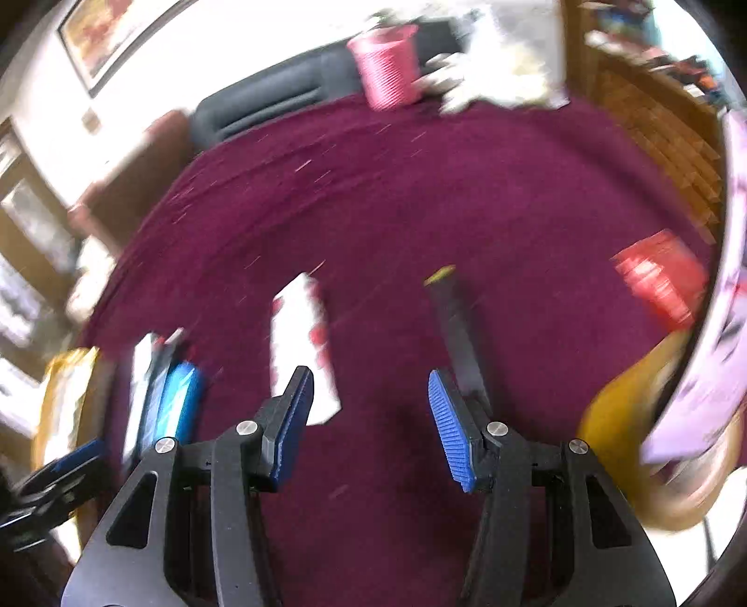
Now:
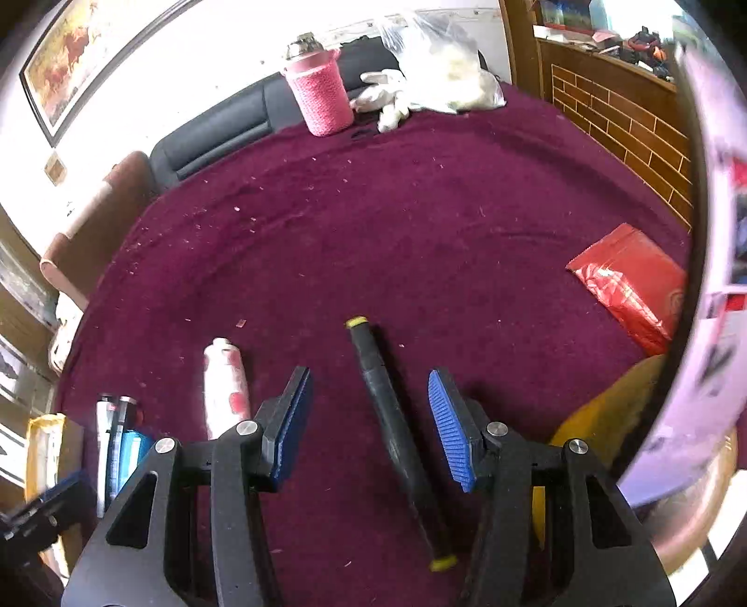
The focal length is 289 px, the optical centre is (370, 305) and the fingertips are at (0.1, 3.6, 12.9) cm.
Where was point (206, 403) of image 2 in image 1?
[271, 345]
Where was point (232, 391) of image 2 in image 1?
[313, 325]
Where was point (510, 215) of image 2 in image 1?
[566, 206]
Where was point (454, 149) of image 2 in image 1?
[517, 140]
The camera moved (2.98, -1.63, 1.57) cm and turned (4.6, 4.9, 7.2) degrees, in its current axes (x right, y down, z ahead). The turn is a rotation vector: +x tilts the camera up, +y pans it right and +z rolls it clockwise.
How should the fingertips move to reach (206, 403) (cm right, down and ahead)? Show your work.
In image 1: (271, 345)
Lens distortion: too large to triangulate
Depth ≈ 16.8 cm
Right of the camera ≈ -11.4 cm
Down from the camera ≈ 6.8 cm
From the fingertips = (right, down, depth) − fingertips = (-11.4, 6.8, 16.8) − (0.1, 3.6, 12.9) = (-11.5, 3.2, 3.9) cm
Would closing now pinch that exact spot? no
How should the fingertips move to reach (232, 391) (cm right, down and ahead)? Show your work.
In image 1: (313, 325)
Lens distortion: too large to triangulate
Depth ≈ 16.5 cm
Right of the camera ≈ -8.9 cm
Down from the camera ≈ 5.6 cm
From the fingertips = (right, down, depth) − fingertips = (-8.9, 5.6, 16.5) − (0.1, 3.6, 12.9) = (-9.0, 2.0, 3.6) cm
Would closing now pinch that exact spot? no
